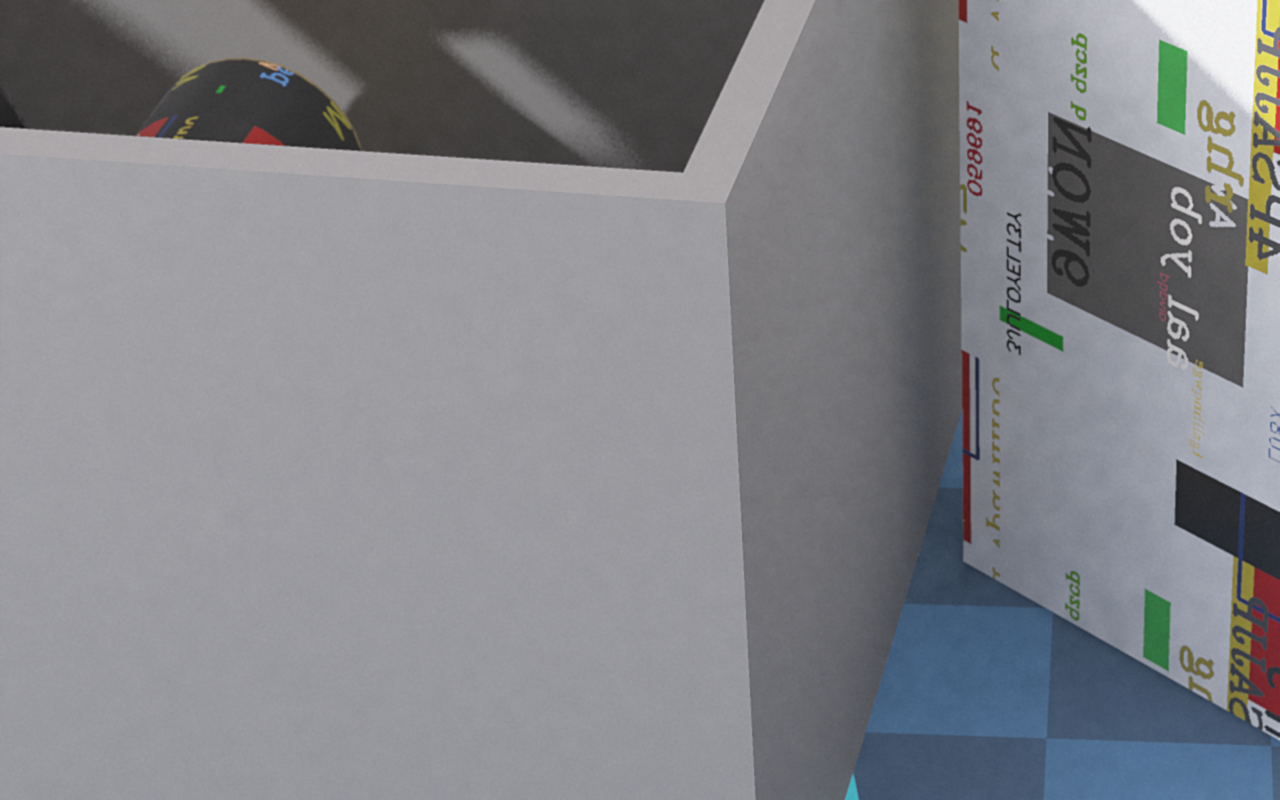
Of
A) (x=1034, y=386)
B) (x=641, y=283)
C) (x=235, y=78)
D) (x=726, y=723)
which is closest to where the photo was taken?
(x=641, y=283)

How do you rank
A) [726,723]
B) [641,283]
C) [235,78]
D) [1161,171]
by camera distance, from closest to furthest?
[641,283], [726,723], [1161,171], [235,78]

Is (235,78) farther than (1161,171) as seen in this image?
Yes

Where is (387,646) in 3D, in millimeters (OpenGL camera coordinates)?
(-42, -41, -569)

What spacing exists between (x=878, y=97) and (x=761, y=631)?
0.386 feet

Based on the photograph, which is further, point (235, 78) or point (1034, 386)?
point (235, 78)

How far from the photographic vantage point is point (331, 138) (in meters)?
0.806

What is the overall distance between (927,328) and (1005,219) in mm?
50

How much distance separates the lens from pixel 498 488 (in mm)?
546

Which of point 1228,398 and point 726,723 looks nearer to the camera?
point 726,723

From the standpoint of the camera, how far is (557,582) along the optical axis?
0.554m

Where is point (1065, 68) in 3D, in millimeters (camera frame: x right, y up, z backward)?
(79, 61, -635)

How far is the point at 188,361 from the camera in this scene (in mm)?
547

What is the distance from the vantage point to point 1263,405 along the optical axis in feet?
2.067

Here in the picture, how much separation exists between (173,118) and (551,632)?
0.885ft

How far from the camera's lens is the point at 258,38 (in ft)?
2.816

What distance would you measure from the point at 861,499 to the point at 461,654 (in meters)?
0.110

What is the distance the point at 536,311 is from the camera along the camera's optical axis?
1.726 ft

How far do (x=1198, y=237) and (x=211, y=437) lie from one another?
0.188 m

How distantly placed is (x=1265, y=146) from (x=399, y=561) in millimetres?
170

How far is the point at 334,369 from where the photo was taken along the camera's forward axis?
541 millimetres

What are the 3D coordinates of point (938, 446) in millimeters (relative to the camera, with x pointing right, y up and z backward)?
(64, -10, -739)

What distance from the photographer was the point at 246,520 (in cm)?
56.2
